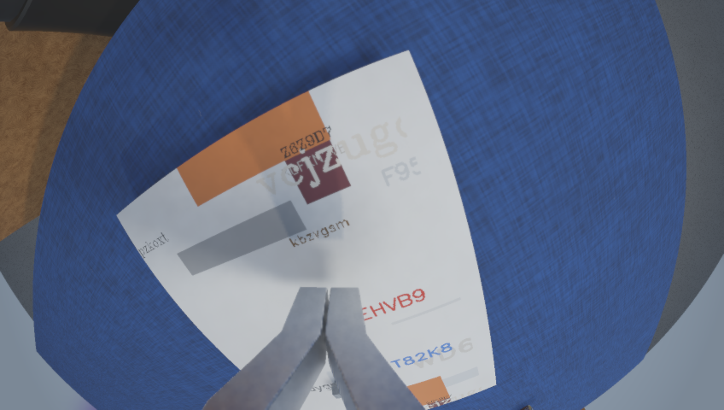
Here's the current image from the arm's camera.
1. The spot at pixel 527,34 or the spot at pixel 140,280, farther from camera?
spot at pixel 140,280
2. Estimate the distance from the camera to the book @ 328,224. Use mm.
102
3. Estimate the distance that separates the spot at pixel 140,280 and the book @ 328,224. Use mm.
146
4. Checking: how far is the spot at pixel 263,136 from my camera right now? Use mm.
89
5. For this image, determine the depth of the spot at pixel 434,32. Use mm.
93
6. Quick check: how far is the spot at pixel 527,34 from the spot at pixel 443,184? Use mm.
84
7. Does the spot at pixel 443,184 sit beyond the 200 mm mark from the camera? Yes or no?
no
